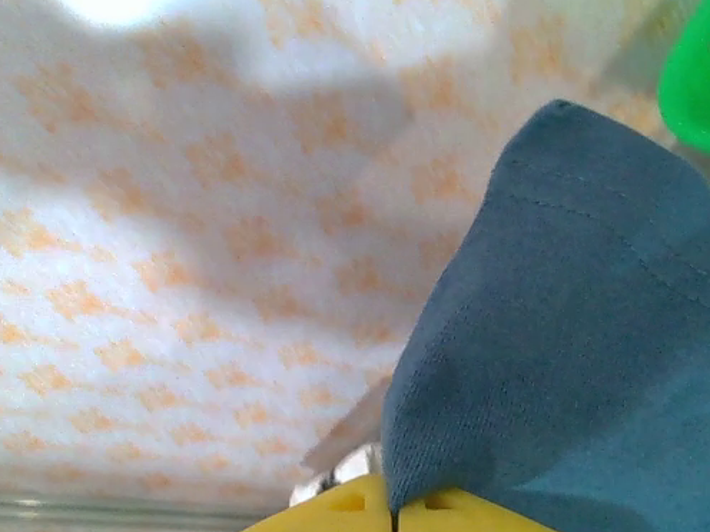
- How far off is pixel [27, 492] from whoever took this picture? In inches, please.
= 32
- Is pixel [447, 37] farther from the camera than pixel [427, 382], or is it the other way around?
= pixel [447, 37]
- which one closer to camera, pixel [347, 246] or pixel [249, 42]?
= pixel [249, 42]
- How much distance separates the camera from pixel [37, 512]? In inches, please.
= 32
